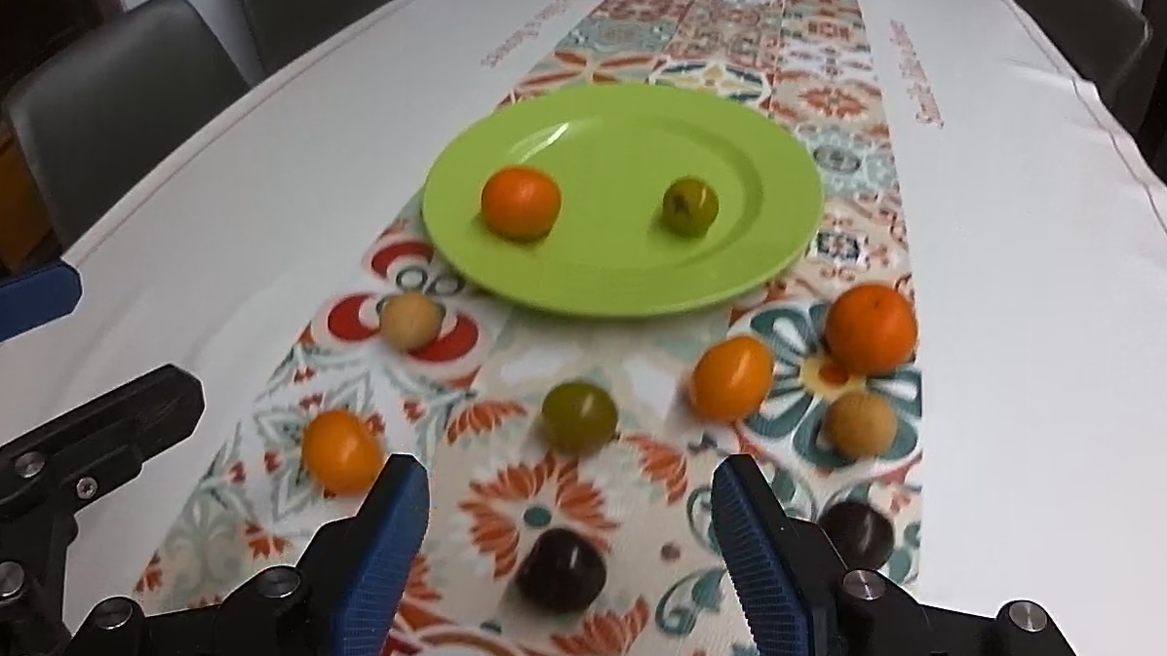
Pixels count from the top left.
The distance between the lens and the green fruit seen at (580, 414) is 21.4 centimetres.
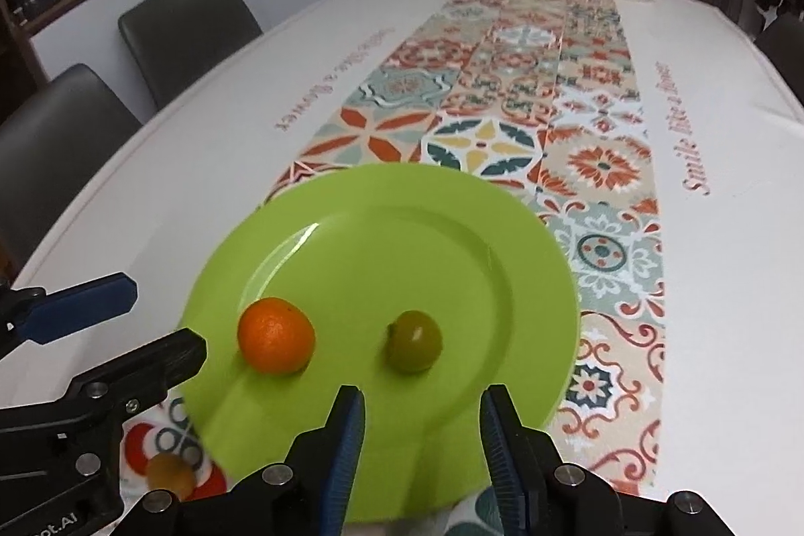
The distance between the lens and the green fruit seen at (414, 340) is 18.7 centimetres.
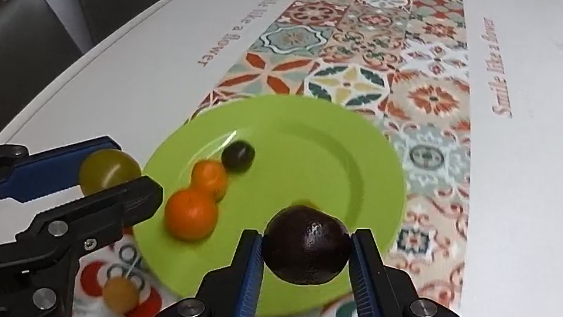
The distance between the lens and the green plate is 32.2 centimetres.
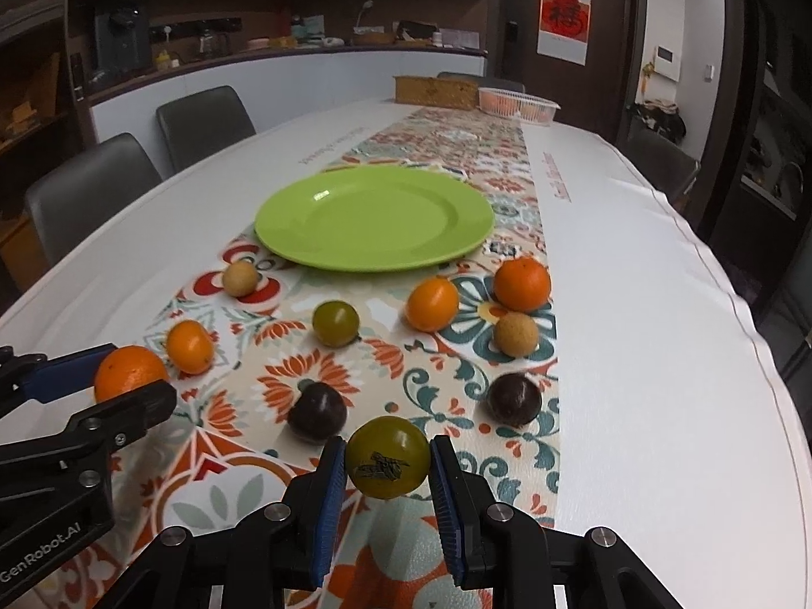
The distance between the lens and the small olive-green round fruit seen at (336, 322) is 19.9 centimetres.
